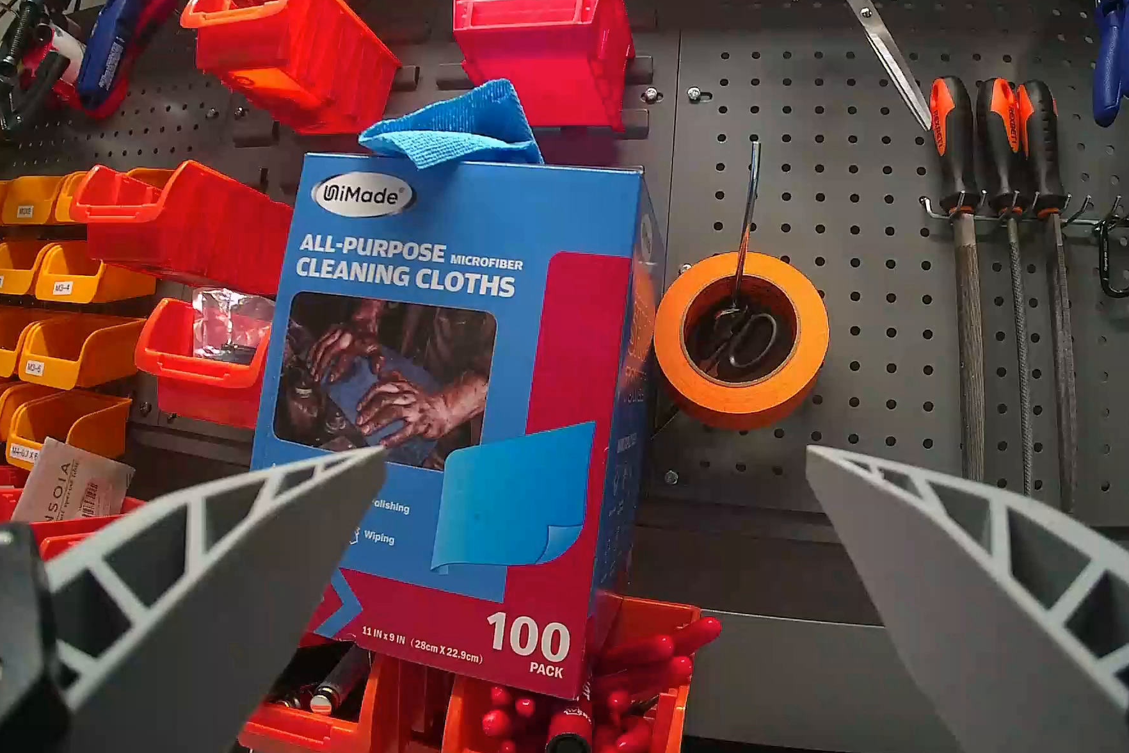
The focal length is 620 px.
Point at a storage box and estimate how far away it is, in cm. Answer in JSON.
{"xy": [462, 323], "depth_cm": 28.7}
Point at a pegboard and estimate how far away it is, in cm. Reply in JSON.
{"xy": [991, 0], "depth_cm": 47.6}
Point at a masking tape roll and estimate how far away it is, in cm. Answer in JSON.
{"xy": [740, 406], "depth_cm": 37.8}
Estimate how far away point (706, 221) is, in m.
0.48
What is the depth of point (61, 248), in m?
0.53
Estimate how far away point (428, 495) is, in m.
0.28
